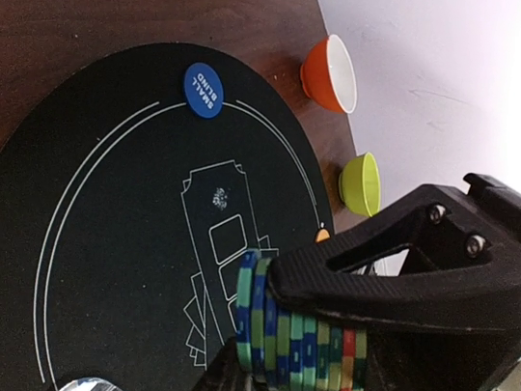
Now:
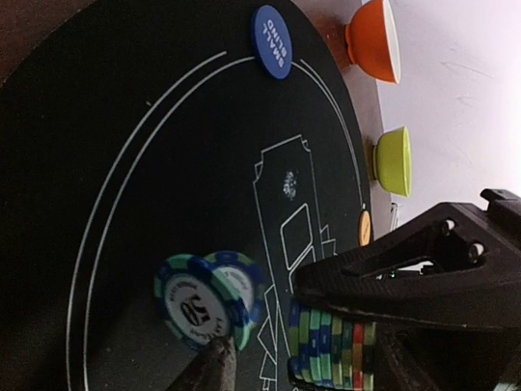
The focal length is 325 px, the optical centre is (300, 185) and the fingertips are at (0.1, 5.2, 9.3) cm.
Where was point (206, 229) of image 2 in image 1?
[139, 222]
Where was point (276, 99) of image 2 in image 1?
[206, 133]
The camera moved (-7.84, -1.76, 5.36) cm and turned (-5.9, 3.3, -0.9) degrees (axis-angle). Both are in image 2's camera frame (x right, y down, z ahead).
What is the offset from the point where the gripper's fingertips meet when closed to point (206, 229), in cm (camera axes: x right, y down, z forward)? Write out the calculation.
In image 1: (139, 222)
Lens distortion: too large to triangulate
Depth ≈ 13.9 cm
Right of the camera ≈ -4.2 cm
Down from the camera ≈ 1.9 cm
Offset = (right, down, depth) - fingertips = (-4.2, 1.9, 13.9) - (0.1, 5.2, 9.3) = (-4.3, -3.3, 4.6) cm
Would closing now pinch that exact spot? no
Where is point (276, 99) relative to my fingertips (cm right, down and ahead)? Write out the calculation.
In image 1: (206, 133)
Lens distortion: small
Without the rotation = (206, 133) rotated by (5.9, -3.3, 0.9) degrees = (184, 95)
Parallax in x = 184 - 276 = -92 px
Pixels from centre = 184 - 300 = -116 px
Depth = (focal length · move right - pixels from centre · move ahead) / parallax = (325 · (-7.84) - (-116) · 5.36) / (-92) = (-2548 - (-621.76)) / (-92) = -1926.24 / (-92) = 20.9 cm
Right of the camera ≈ -1.6 cm
Down from the camera ≈ -5.7 cm
Offset = (right, down, depth) - fingertips = (-1.6, -5.7, 20.9) - (0.1, 5.2, 9.3) = (-1.7, -10.9, 11.6) cm
Would closing now pinch that exact spot? no
